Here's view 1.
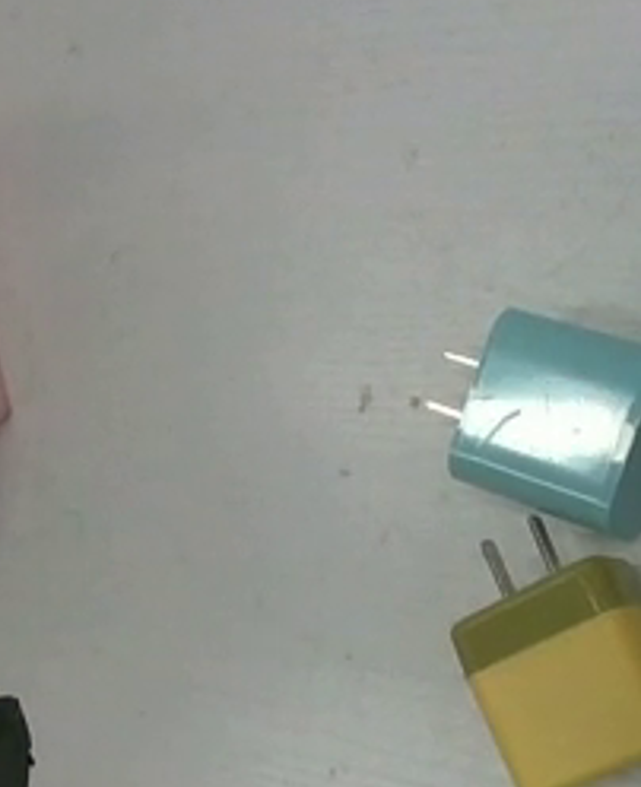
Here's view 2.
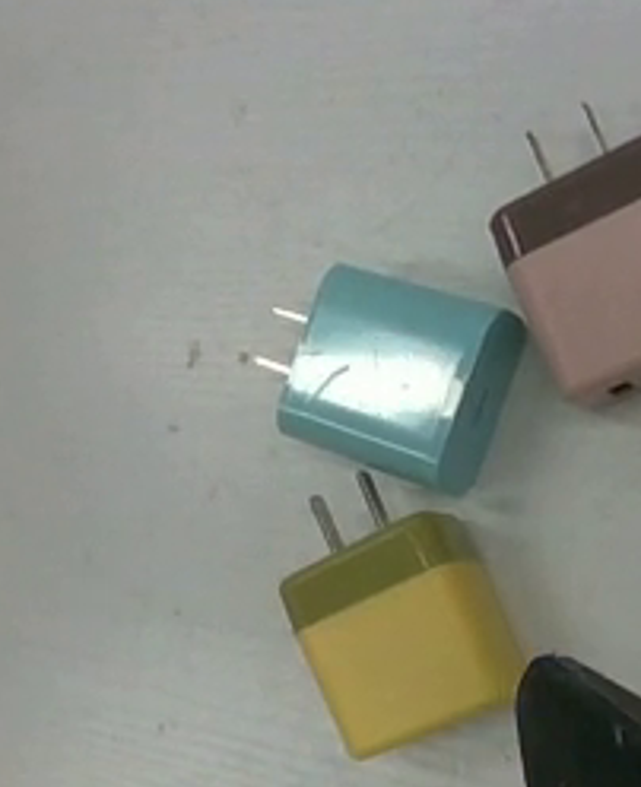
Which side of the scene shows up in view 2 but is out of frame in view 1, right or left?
Right

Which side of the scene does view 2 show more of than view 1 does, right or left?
Right

